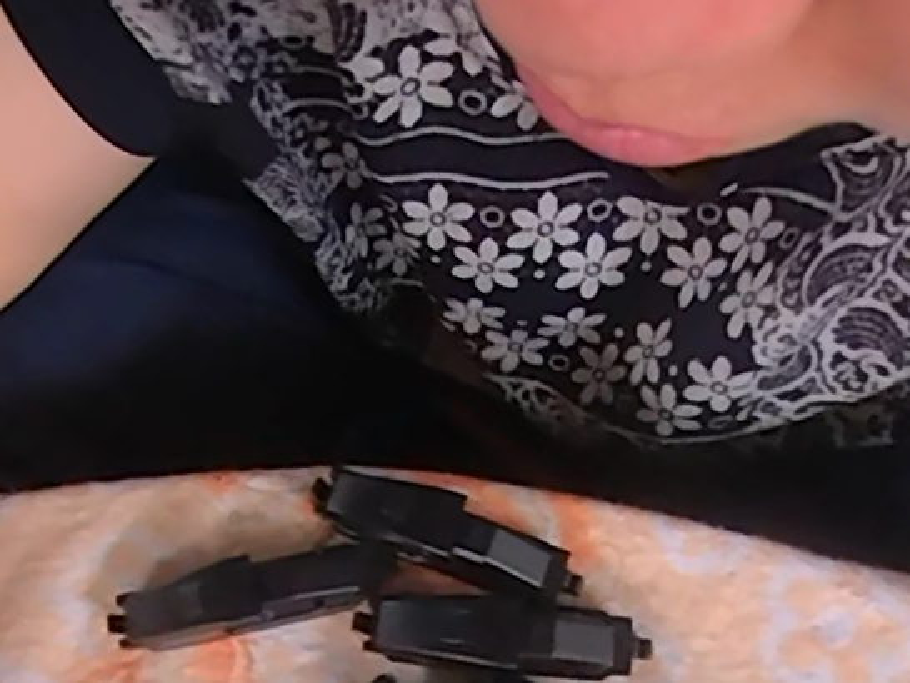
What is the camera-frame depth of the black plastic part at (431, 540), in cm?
27.5
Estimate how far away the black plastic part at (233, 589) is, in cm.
27.4
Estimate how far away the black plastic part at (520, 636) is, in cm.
26.4
